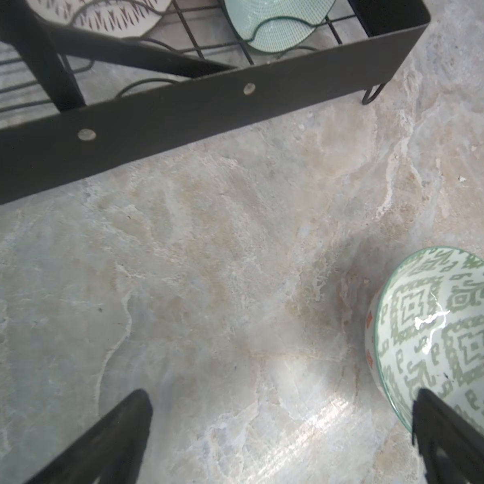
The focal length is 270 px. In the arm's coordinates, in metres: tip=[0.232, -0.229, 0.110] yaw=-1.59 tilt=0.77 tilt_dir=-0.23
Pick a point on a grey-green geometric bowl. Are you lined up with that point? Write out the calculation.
Grey-green geometric bowl: pixel (278, 34)
Spot straight below the gripper: (249, 368)
Offset right in the image ≈ 0.016 m
Offset up in the image ≈ 0.267 m
Image right, in the arm's axes = (cos(yaw), sin(yaw)) = (cos(-1.59), sin(-1.59)) = (-0.019, -1.000)
Image up, in the arm's axes = (-sin(yaw), cos(yaw)) = (1.000, -0.019)
Move = offset right · image right + offset up · image up = 0.016 · (-0.019, -1.000) + 0.267 · (1.000, -0.019) = (0.267, -0.021) m
Target = tip + move = (0.232, -0.229) + (0.267, -0.021) = (0.499, -0.250) m
Length of the move = √(0.267² + (-0.021)²) = 0.268 m
Lined up (within 0.02 m)? 0.268 ≥ 0.02, so no
